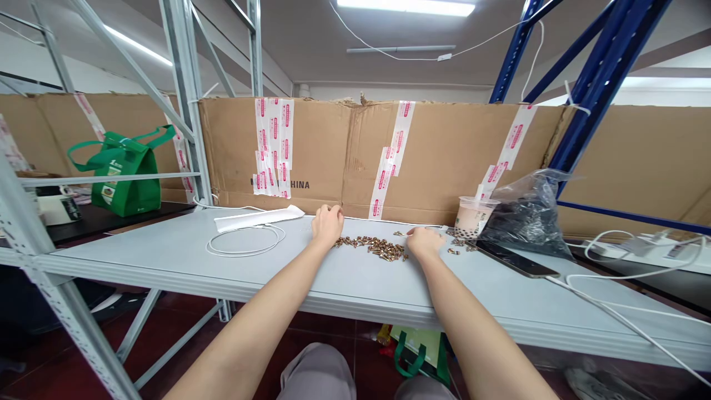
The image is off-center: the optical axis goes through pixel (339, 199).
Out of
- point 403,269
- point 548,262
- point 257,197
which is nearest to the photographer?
point 403,269

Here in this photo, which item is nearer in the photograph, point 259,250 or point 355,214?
point 259,250

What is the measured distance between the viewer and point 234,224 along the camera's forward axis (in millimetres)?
502

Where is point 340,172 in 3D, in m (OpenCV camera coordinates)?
(0.005, -0.123, 0.590)

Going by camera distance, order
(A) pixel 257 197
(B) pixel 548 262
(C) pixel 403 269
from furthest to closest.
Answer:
(A) pixel 257 197
(B) pixel 548 262
(C) pixel 403 269

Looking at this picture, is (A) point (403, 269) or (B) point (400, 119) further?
(B) point (400, 119)

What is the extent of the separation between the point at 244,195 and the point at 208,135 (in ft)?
0.957

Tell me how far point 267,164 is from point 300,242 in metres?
0.385

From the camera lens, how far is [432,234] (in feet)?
1.295

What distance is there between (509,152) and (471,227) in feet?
1.042

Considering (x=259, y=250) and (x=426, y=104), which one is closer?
(x=259, y=250)

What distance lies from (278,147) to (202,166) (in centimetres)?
29.7

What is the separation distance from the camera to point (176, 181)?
681mm

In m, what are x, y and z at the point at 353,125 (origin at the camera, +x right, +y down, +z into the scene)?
(0.047, -0.301, 0.535)

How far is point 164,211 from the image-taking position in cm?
61.5

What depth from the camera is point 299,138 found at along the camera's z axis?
0.564 m

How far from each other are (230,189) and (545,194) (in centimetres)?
97.8

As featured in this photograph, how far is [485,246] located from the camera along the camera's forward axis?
1.727 feet

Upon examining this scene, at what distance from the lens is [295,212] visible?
611 mm

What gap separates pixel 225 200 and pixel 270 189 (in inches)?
8.36

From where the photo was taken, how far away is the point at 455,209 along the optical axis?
1.911 ft

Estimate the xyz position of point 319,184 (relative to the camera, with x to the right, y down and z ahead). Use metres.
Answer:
(-0.068, -0.069, 0.614)

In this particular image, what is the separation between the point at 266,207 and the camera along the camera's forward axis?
0.672 m
